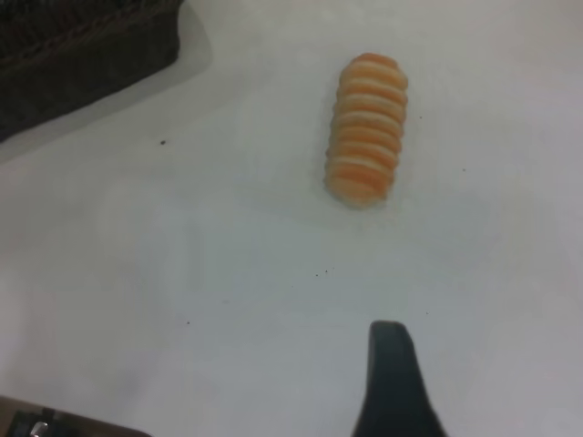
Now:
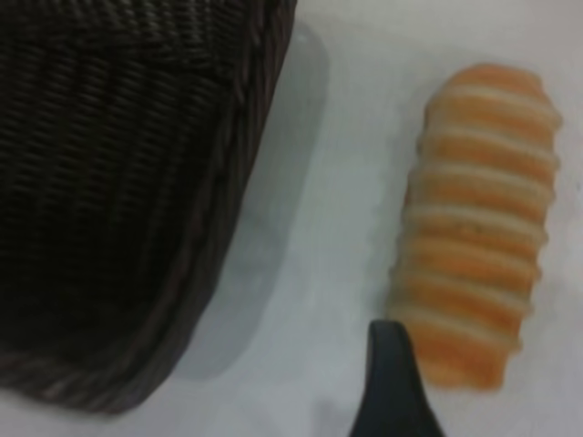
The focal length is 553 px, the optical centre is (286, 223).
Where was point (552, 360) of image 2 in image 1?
[414, 198]
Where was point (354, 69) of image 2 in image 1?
[300, 66]
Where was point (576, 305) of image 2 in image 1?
[424, 172]
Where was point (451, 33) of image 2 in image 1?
[351, 48]
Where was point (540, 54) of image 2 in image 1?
[398, 57]
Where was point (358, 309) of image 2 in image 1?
[310, 182]
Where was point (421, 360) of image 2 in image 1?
[344, 182]
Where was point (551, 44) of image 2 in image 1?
[403, 52]
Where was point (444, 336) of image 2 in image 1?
[355, 169]
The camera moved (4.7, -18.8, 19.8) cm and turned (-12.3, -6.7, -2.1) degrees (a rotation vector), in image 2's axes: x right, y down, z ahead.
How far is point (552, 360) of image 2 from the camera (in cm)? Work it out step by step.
Same point in image 1: (414, 198)
Lens distortion: small
Corrected for the turn = (414, 198) rotated by (12.3, 6.7, 2.1) degrees = (493, 79)
Parallax in y = 79 - 360 = -281 px
Pixels from centre = 79 - 223 = -144 px
Depth = (focal length * move down - pixels from centre * move ahead) / parallax = (553 * (-18.8) - (-144) * 19.8) / (-281) = (-10396.4 - (-2851.2)) / (-281) = -7545.2 / (-281) = 26.9 cm
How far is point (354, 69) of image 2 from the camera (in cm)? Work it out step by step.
Same point in image 1: (300, 66)
Lens distortion: small
Corrected for the turn = (300, 66) rotated by (12.3, 6.7, 2.1) degrees = (378, -74)
Parallax in y = -74 - 69 = -143 px
Pixels from centre = -74 - 223 = -297 px
Depth = (focal length * move down - pixels from centre * move ahead) / parallax = (553 * (-18.8) - (-297) * 19.8) / (-143) = (-10396.4 - (-5880.6)) / (-143) = -4515.8 / (-143) = 31.6 cm
